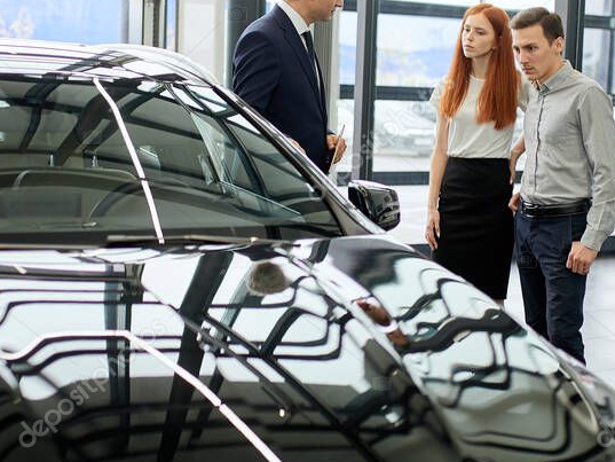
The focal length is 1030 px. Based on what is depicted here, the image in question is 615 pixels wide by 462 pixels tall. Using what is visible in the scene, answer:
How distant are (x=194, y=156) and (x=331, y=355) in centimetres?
91

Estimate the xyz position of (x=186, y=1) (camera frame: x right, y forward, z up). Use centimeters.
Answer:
(-93, 787, 176)

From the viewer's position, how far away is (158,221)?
2.06 m

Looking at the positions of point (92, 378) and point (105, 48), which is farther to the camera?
point (105, 48)

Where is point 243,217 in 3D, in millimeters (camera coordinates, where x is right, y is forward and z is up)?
(-134, 2164, 29)

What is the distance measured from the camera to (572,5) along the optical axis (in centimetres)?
415

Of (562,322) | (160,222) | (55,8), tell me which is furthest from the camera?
(55,8)

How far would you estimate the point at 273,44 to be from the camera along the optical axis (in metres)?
3.46

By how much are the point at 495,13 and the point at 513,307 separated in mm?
2542

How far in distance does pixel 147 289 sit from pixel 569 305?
6.19 ft

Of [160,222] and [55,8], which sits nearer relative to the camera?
[160,222]

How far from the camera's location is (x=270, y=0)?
758 centimetres

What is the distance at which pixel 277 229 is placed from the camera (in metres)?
2.12

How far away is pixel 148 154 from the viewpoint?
7.36 feet

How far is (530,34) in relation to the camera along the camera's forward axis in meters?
3.22

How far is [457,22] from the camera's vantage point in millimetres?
5704

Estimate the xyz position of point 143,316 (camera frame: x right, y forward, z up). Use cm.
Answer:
(-25, 159, -13)

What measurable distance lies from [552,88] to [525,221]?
0.45 m

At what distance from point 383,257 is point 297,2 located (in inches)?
69.7

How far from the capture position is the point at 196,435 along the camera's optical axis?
1.32 m

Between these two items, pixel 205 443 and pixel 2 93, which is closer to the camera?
pixel 205 443

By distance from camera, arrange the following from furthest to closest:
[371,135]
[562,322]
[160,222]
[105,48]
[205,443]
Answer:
[371,135]
[562,322]
[105,48]
[160,222]
[205,443]

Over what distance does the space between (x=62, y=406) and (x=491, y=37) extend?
251 cm
